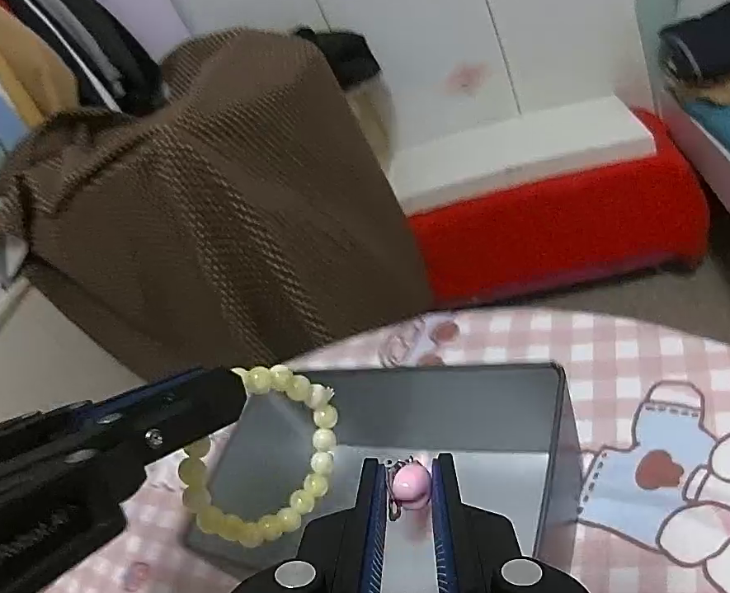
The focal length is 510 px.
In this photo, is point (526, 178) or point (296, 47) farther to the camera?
point (526, 178)

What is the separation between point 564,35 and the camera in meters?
1.136

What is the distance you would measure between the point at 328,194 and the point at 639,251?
0.757 m

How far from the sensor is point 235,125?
71.2 centimetres

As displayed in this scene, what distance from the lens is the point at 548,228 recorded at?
3.642 feet

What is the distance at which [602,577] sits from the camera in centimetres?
16.5

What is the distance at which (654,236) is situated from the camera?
1.073 m

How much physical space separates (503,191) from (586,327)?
0.903 meters

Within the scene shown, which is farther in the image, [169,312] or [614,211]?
[614,211]

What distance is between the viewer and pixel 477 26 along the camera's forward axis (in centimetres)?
116.8

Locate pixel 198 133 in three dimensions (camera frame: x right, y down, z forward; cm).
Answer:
(-23.1, -22.9, 65.8)

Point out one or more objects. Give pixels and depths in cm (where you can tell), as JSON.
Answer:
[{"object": "small pink charm", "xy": [412, 483], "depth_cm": 12.5}, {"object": "pale yellow bead bracelet", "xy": [282, 458]}, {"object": "metal box", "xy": [488, 417], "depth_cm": 21.0}]

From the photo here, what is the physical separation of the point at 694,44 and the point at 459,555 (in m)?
1.225

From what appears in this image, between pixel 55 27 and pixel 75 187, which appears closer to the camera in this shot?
pixel 75 187

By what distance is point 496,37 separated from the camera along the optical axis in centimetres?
117.9

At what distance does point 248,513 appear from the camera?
0.713 feet

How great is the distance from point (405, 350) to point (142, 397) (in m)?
0.199

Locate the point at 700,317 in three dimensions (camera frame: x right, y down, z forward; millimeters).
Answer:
(801, 29, 1034)
